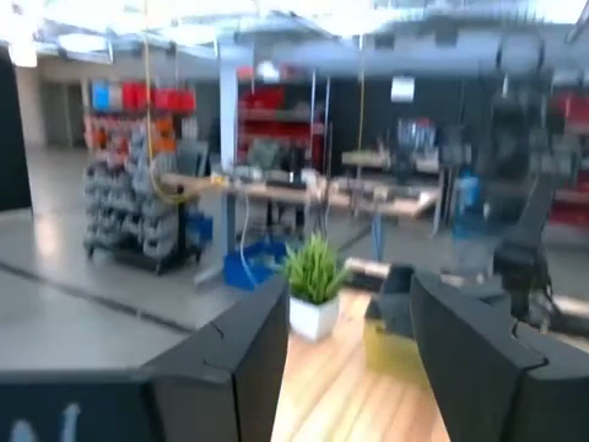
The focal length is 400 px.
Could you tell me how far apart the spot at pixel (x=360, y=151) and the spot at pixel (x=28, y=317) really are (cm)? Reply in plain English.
Measured in 3D, the distance from the spot at pixel (x=360, y=151) to the spot at pixel (x=28, y=317) is 384.5 cm.
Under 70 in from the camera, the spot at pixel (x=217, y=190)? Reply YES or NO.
NO.
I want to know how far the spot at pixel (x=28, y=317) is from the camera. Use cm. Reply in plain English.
The distance from the camera to the spot at pixel (x=28, y=317) is 255.7 cm.
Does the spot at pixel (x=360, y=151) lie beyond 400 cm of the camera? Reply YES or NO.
YES.
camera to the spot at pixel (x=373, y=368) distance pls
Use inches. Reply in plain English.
Relative to the camera, the spot at pixel (x=373, y=368) sits at a depth of 23.4 in.
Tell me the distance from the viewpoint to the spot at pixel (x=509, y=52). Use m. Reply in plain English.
From the lens, the spot at pixel (x=509, y=52) is about 4.403 m away.
